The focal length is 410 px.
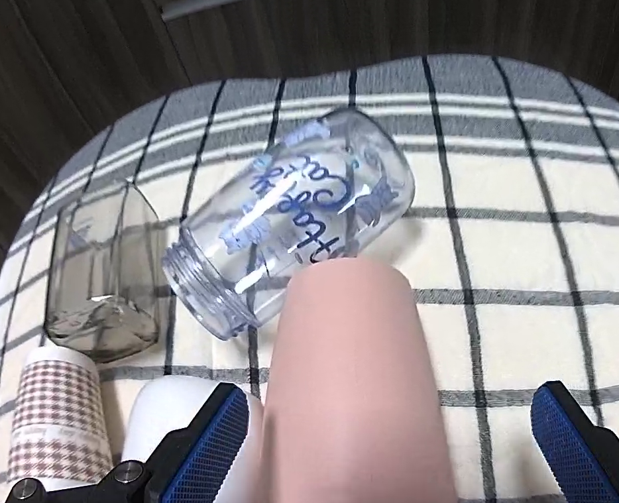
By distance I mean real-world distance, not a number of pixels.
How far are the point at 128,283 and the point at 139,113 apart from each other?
247 millimetres

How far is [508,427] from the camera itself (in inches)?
6.30

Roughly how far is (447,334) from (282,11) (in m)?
0.767

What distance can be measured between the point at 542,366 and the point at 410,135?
0.578ft

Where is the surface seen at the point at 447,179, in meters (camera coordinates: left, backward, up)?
(-0.085, -0.243, 0.046)

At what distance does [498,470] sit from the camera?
0.151 m

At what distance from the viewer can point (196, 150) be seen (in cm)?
31.8

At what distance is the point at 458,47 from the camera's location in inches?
28.90

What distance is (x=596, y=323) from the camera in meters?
0.172

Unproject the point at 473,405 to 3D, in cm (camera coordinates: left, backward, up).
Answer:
(-7.5, -17.0, -7.3)

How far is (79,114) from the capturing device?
3.292ft

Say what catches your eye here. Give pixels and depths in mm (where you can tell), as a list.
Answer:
- checked cloth (582, 286): 185 mm
- pink cup (359, 405): 124 mm
- printed glass jar (296, 226)

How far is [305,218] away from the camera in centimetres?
17.6

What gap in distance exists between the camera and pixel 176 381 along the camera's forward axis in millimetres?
152

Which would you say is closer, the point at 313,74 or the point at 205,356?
the point at 205,356

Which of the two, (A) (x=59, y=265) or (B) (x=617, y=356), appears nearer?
(B) (x=617, y=356)

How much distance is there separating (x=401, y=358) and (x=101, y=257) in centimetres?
17.2

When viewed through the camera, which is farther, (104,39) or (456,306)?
(104,39)
